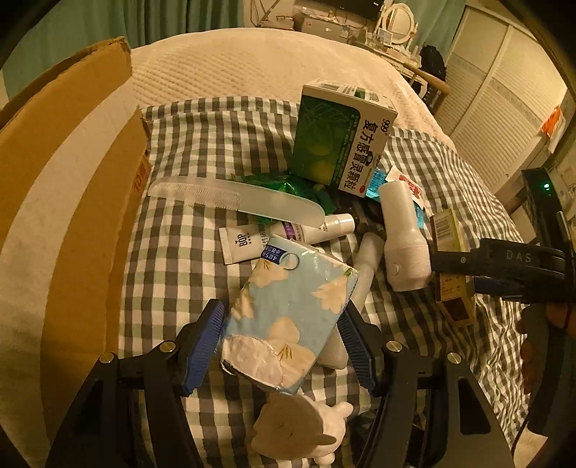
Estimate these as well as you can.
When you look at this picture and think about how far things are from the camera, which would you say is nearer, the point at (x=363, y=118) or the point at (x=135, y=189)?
The point at (x=363, y=118)

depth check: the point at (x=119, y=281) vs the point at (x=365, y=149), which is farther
The point at (x=365, y=149)

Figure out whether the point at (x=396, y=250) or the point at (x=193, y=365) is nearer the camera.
The point at (x=193, y=365)

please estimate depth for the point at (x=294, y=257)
11.2 centimetres

